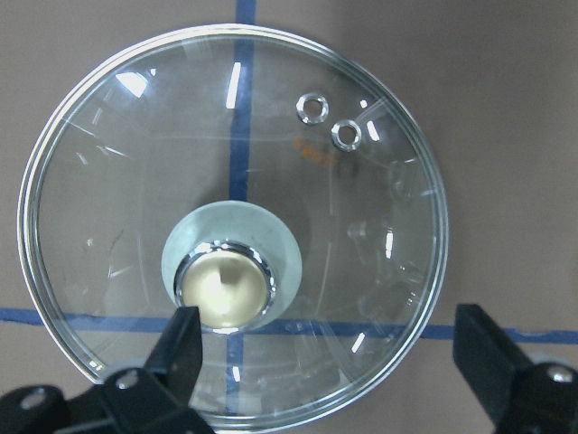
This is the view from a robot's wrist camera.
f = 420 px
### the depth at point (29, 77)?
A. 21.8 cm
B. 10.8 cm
A

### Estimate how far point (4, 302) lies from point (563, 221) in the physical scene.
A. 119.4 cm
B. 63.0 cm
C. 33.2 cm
C

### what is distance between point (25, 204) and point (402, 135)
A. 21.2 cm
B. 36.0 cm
A

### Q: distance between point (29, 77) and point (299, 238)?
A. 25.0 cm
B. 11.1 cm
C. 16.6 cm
C

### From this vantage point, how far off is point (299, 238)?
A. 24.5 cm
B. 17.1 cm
A

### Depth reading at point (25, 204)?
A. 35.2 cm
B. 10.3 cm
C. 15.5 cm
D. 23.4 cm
D

